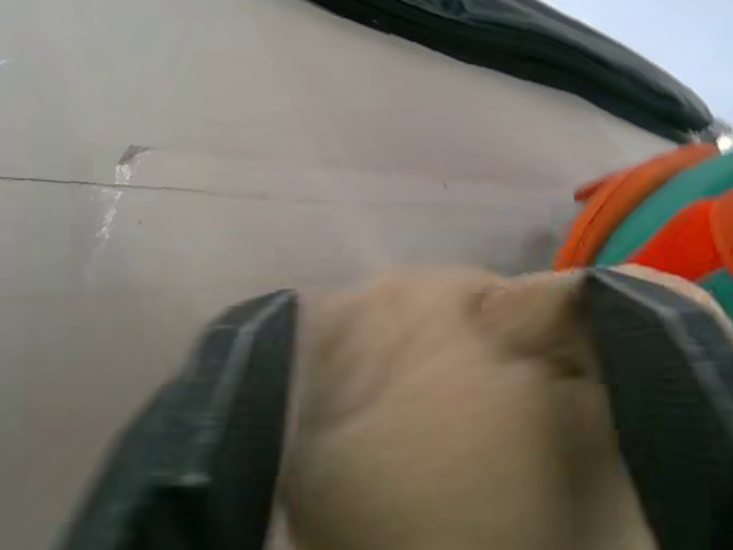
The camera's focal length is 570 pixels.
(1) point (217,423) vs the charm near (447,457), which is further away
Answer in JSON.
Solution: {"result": "charm near (447,457)"}
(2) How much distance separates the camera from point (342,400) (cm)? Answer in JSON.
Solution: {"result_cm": 9.4}
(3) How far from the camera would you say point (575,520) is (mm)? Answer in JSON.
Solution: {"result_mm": 81}
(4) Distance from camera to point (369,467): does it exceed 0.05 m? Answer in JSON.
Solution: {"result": true}
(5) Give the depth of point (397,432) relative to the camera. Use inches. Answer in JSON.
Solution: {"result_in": 3.4}
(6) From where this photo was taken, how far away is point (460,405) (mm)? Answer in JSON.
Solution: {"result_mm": 91}
